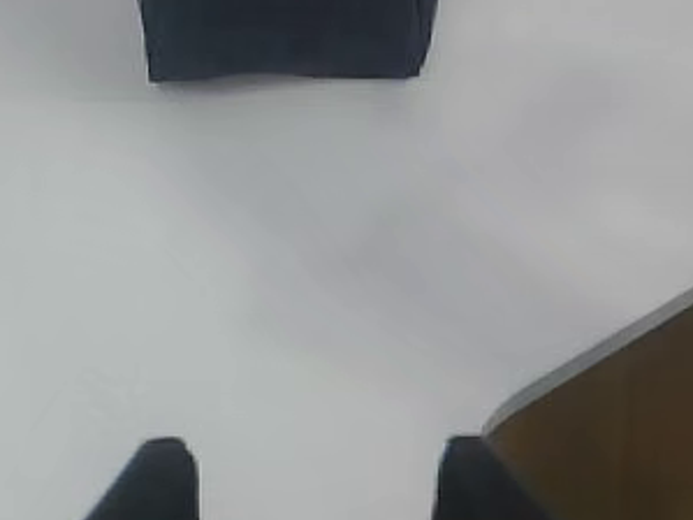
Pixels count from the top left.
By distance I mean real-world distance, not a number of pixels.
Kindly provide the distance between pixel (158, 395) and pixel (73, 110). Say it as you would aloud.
Sixteen centimetres.
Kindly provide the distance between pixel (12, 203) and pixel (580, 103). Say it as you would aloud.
Twenty-five centimetres.
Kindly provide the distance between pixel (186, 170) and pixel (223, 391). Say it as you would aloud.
Eleven centimetres.
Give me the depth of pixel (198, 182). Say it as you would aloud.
Forty-eight centimetres.
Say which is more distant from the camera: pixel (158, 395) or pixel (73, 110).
Pixel (73, 110).
